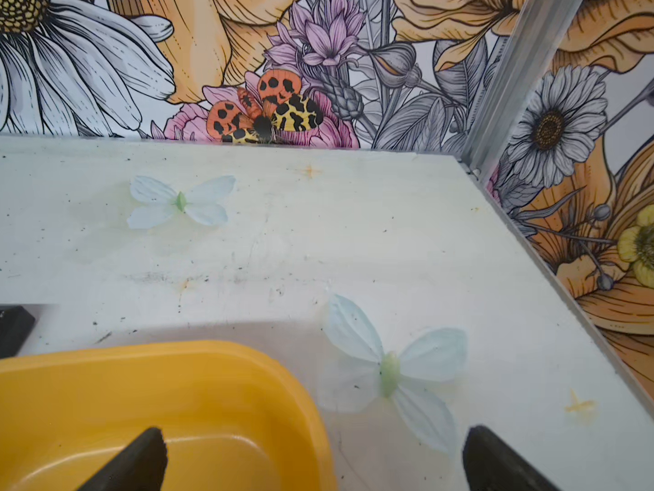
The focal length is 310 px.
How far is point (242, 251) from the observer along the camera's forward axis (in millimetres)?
261

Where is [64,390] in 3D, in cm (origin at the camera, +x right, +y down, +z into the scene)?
(-11.0, 5.7, 12.0)

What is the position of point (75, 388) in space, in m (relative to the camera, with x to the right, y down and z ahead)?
(-0.106, 0.056, 0.121)

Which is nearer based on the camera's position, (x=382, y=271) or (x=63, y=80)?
(x=382, y=271)

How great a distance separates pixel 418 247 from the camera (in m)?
0.292

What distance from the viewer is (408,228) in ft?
1.018

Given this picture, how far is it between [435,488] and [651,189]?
29.9 cm

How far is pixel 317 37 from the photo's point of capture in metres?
0.370

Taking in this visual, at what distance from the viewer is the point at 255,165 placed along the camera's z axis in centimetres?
36.1

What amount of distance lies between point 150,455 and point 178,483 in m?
0.087

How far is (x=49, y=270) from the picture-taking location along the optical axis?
0.224 meters

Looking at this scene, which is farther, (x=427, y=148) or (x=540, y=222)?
(x=427, y=148)

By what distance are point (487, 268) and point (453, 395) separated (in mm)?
131

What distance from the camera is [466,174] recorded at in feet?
1.319

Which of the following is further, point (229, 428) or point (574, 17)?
point (574, 17)

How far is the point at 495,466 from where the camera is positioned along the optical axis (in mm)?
73

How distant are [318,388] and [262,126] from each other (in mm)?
345

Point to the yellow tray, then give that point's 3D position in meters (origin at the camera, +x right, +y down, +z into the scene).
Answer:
(124, 358), at (-0.081, 0.042, 0.117)
